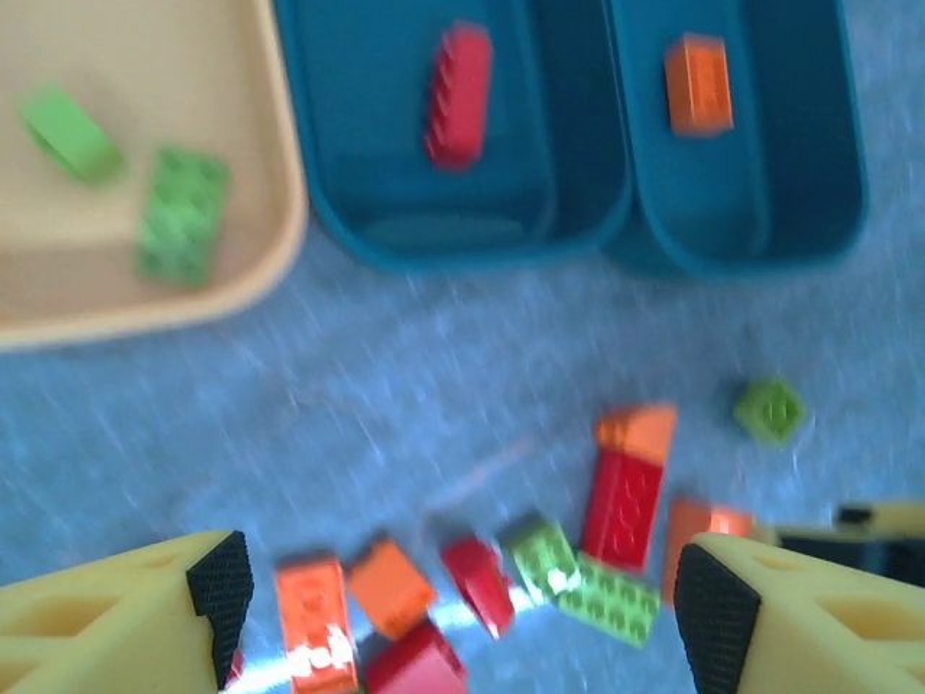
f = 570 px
Input: The red lego located at <458, 91>: how far in front of the fingers, along the direction the hand points in cm? Leave out the unit.
Output: 25.3
Input: The orange lego located at <698, 83>: how far in front of the fingers, along the direction the hand points in cm? Leave out the unit.
Output: 32.1
Input: Is the orange lego located at <698, 83> higher or lower than the gripper's aim point in the wrist camera, and by what distance in cm?
Output: 6.8 up
Input: In order to align with the orange lego located at <698, 83>, should the arm translate left or right?
Output: right
